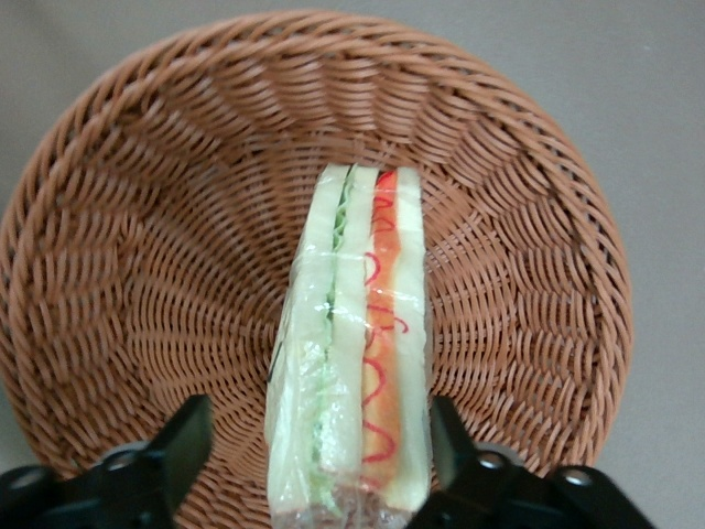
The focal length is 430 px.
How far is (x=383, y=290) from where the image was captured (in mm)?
163

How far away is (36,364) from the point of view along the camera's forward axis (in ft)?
0.671

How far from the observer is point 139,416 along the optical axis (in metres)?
0.243

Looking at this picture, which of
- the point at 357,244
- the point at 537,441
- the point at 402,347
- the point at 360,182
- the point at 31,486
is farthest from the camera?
the point at 537,441

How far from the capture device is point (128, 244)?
22.5cm

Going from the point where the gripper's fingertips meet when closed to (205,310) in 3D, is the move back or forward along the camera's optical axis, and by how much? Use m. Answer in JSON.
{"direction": "forward", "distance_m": 0.071}

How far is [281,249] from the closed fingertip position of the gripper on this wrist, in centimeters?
9.3

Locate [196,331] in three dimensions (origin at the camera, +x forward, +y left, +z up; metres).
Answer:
(0.238, 0.089, -0.034)

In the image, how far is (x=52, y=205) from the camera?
18.6cm

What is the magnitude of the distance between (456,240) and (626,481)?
0.194 metres

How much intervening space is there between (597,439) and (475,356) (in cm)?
6.8

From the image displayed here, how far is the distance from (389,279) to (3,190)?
225mm

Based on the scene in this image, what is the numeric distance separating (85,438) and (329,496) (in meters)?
0.166

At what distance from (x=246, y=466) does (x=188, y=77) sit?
0.214m

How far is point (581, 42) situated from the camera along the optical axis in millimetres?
208

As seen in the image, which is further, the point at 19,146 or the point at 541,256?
the point at 19,146

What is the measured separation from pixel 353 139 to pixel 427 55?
58mm

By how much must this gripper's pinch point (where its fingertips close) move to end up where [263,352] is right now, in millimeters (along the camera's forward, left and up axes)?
(75, 39, 7)

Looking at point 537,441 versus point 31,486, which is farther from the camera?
point 537,441

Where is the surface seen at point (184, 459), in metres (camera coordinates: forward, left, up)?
(0.128, 0.051, -0.057)

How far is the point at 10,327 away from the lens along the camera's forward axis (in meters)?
0.194

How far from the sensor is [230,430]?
0.821 ft

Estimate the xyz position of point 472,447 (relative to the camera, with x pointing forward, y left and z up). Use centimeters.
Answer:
(11.6, -3.2, -4.9)

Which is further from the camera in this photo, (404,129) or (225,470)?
(225,470)

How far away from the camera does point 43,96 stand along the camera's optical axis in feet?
0.733

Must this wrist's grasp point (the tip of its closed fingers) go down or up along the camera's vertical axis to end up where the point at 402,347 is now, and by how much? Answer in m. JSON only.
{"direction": "up", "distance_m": 0.025}

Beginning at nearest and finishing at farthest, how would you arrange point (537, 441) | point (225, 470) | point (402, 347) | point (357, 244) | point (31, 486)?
point (31, 486), point (402, 347), point (357, 244), point (537, 441), point (225, 470)
